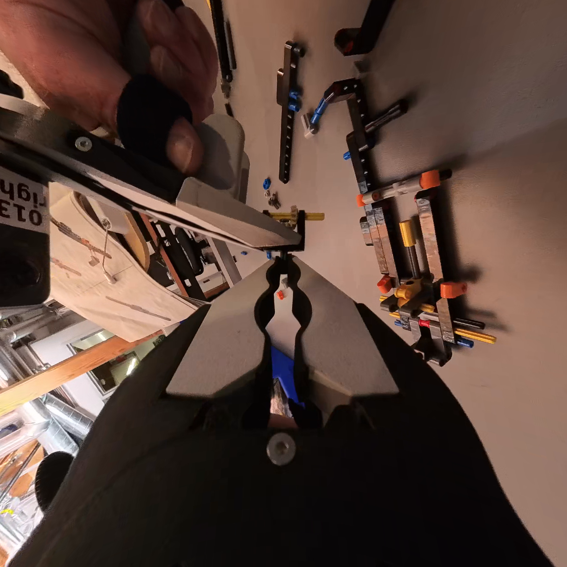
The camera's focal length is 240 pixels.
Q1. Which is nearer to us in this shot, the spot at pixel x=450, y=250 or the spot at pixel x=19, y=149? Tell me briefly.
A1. The spot at pixel x=19, y=149.

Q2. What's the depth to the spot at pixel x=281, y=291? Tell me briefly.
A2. About 40.2 cm from the camera.

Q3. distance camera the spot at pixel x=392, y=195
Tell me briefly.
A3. Maybe 15.0 cm.

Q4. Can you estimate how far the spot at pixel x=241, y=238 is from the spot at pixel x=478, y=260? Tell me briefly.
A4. Roughly 13.2 cm.

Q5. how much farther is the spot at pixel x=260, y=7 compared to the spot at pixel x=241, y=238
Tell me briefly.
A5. My estimate is 5.3 cm.

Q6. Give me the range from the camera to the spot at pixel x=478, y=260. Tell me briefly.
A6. Roughly 13.4 cm.

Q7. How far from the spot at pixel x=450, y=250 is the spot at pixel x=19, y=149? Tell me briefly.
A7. It comes to 21.9 cm.

